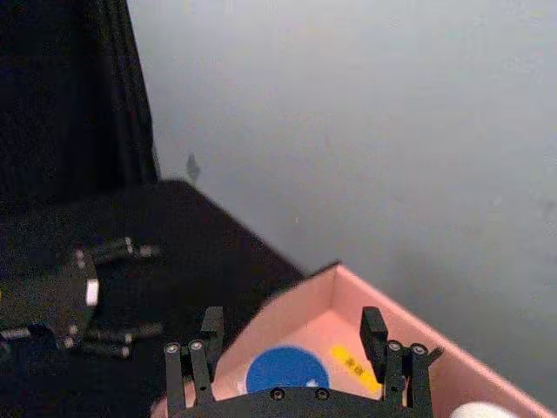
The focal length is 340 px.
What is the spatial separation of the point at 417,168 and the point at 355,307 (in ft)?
0.465

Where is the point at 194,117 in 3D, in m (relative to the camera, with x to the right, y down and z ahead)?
(-0.157, -0.177, 0.658)

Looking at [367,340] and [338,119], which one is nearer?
[367,340]

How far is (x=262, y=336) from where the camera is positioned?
28.8 centimetres

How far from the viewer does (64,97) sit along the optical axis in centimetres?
72.8

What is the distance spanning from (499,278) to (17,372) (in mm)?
490

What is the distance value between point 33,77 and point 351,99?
26.28 inches

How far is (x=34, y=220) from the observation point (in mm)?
632

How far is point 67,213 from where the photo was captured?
2.148ft

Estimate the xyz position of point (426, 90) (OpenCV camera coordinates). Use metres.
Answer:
(0.128, -0.102, 0.292)

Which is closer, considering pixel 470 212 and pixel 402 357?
pixel 402 357

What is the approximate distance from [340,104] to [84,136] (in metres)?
0.658

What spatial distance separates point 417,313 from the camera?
37.6cm

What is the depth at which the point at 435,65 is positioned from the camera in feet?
0.915

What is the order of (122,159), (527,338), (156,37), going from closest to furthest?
1. (527,338)
2. (156,37)
3. (122,159)

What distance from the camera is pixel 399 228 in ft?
1.183

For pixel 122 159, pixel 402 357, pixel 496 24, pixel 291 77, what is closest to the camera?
pixel 402 357

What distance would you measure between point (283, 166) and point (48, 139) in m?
0.570

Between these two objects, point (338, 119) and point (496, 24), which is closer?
point (496, 24)

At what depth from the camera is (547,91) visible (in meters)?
0.228

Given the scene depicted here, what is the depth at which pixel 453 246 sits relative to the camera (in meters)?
0.316

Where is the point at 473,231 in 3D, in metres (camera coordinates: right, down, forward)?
(0.172, 0.019, 0.298)

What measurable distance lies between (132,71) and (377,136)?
0.669m
